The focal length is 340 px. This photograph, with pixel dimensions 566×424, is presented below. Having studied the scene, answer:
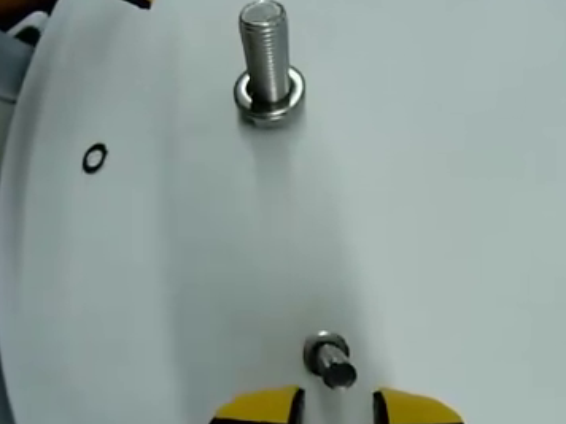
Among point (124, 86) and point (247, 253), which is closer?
point (247, 253)

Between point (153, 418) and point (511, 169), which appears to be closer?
point (153, 418)

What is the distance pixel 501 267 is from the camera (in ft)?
0.468

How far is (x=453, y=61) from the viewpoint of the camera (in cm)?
18.4

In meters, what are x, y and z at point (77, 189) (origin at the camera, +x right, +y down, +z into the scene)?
(-0.121, -0.016, 0.172)

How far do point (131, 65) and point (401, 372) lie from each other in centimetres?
24.1

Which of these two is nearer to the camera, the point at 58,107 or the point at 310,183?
the point at 310,183

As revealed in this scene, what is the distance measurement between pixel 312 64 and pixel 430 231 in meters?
0.116

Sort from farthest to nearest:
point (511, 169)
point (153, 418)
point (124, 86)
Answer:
point (124, 86) > point (511, 169) > point (153, 418)

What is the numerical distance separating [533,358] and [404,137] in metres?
0.138

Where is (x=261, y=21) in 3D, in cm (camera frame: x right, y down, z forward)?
(-1.0, -7.2, 11.2)

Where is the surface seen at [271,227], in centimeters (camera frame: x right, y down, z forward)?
(-0.6, 0.7, 15.6)

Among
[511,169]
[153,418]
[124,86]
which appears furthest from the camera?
[124,86]

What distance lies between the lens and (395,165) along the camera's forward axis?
16.2 cm

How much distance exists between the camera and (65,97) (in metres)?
0.196

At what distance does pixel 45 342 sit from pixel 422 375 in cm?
20.1

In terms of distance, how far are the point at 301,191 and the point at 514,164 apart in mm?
124

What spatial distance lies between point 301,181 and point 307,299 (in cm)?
5.6

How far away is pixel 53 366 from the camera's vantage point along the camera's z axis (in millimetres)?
142

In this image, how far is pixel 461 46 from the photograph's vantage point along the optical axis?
189 mm

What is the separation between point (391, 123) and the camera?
6.70 inches

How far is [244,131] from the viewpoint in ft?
0.569

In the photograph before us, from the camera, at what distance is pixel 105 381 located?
0.138 meters
